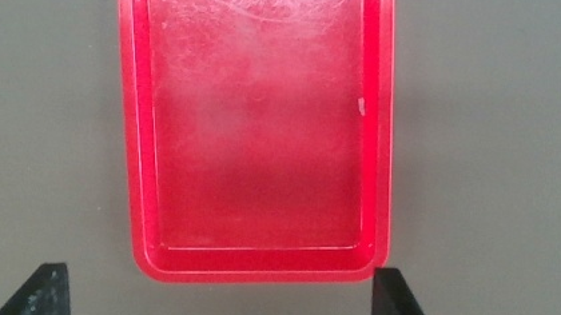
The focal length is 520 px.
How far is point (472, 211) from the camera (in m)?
0.550
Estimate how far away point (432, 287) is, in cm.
56.4
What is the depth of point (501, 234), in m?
0.553
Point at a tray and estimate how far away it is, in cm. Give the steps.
Pixel: (258, 55)
Endpoints: (124, 116), (392, 116)
Size in pixels = 392 - 124 = 268 px
True size ≈ 26.7 cm
Depth = focal length · true size / size in pixels = 520 · 26.7 / 268 = 51.8 cm
